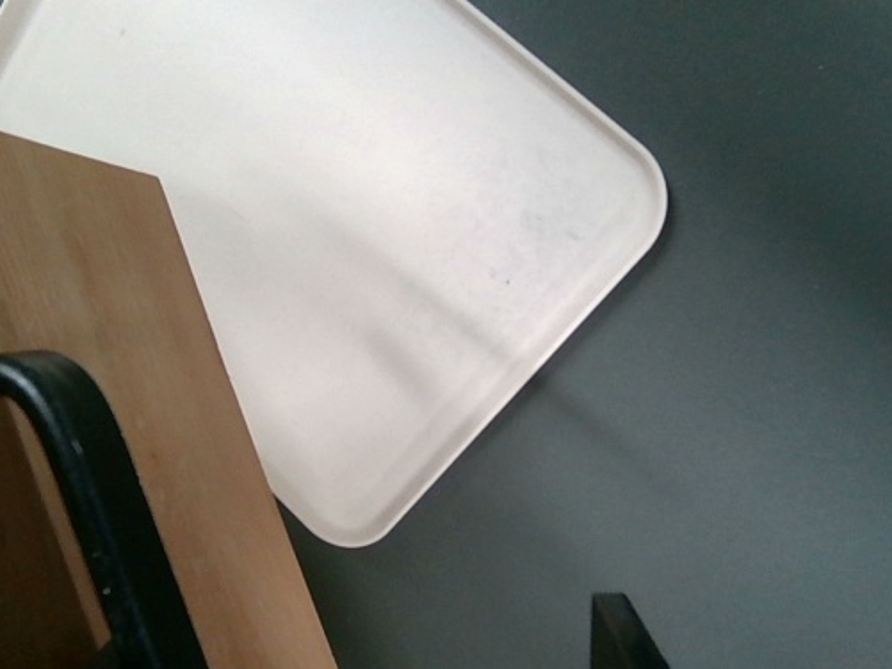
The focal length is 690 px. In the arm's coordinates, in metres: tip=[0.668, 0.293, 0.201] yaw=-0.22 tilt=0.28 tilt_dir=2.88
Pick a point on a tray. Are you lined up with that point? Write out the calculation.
Tray: pixel (328, 212)
Spot straight below the gripper: (520, 425)
Gap right in the image ≈ -0.102 m
Gap up in the image ≈ 0.114 m
Image right, in the arm's axes = (cos(yaw), sin(yaw)) = (cos(-0.22), sin(-0.22)) = (0.976, -0.218)
Image up, in the arm's axes = (-sin(yaw), cos(yaw)) = (0.218, 0.976)
Move = gap right · image right + gap up · image up = -0.102 · (0.976, -0.218) + 0.114 · (0.218, 0.976) = (-0.075, 0.134) m
Goal = tip + move = (0.668, 0.293) + (-0.075, 0.134) = (0.593, 0.427) m
Length of the move = √((-0.075)² + 0.134²) = 0.154 m
Lined up (within 0.02 m)? 0.154 ≥ 0.02, so no
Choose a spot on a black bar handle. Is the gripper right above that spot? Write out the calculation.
Black bar handle: pixel (97, 515)
Spot straight below the gripper: (520, 425)
Gap right in the image ≈ -0.027 m
Gap up in the image ≈ 0.037 m, after correcting for the viewing angle (in raw pixels, the point is below the landing spot)
Image right, in the arm's axes = (cos(yaw), sin(yaw)) = (cos(-0.22), sin(-0.22)) = (0.976, -0.218)
Image up, in the arm's axes = (-sin(yaw), cos(yaw)) = (0.218, 0.976)
Move = gap right · image right + gap up · image up = -0.027 · (0.976, -0.218) + 0.037 · (0.218, 0.976) = (-0.018, 0.042) m
Goal = tip + move = (0.668, 0.293) + (-0.018, 0.042) = (0.650, 0.335) m
Length of the move = √((-0.018)² + 0.042²) = 0.046 m
Lined up (within 0.02 m)? 0.046 ≥ 0.02, so no
